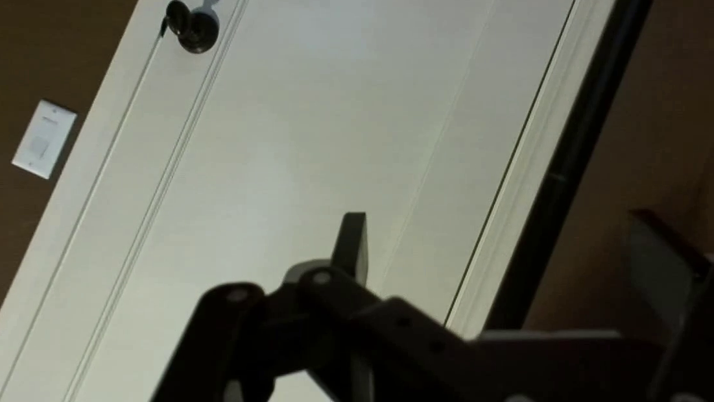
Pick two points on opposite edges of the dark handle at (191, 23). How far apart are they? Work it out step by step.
Real span ≈ 5.8 cm
Edges: (181, 45), (197, 11)
Span in pixels = sqrt((197 - 181)^2 + (45 - 11)^2) = 38 px
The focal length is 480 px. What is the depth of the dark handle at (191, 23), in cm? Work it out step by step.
Depth = focal length * real span / span in pixels = 480 * 5.8 / 38 = 73.3 cm
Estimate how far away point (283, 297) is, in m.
0.117
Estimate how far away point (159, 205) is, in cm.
74.4
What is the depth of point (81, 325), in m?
0.738
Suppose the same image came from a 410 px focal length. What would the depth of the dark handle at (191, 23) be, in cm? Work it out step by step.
Depth = focal length * real span / span in pixels = 410 * 5.8 / 38 = 62.6 cm
